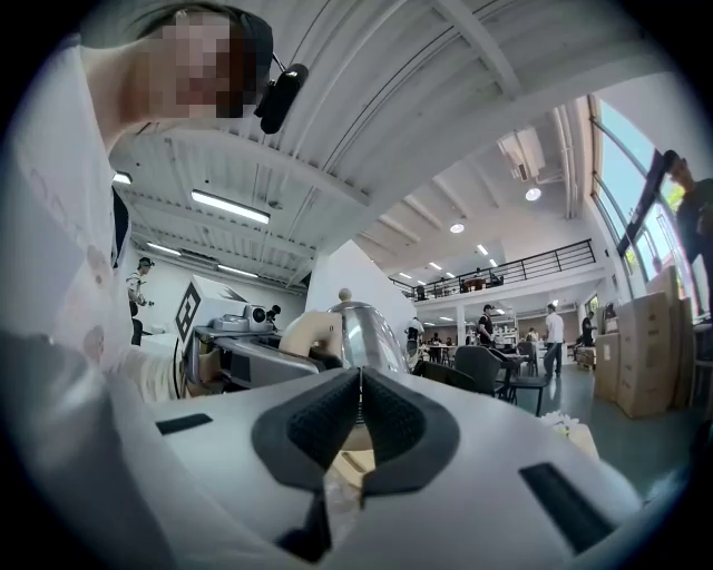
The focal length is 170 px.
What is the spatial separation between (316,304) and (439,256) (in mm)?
5329

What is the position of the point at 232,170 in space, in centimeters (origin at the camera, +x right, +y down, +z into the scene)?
(-165.1, -148.9, 165.1)

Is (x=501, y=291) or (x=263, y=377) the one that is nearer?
(x=263, y=377)

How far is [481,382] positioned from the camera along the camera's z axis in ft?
3.693

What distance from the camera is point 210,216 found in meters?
2.540

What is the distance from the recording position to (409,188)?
160.0 centimetres

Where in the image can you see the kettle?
(365, 331)

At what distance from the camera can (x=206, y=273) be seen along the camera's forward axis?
4.084m

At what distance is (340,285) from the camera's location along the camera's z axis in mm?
3714

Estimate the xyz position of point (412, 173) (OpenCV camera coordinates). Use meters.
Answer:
(0.555, -1.133, 1.489)

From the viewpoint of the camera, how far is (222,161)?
1.492m

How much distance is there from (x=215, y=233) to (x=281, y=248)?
1760mm

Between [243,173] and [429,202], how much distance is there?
510.0 centimetres

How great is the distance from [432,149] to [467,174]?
12.248 ft

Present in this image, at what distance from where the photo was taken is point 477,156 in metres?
3.037

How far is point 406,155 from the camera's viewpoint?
1.443 meters

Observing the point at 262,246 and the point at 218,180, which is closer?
the point at 218,180

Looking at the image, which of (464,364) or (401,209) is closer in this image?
(464,364)
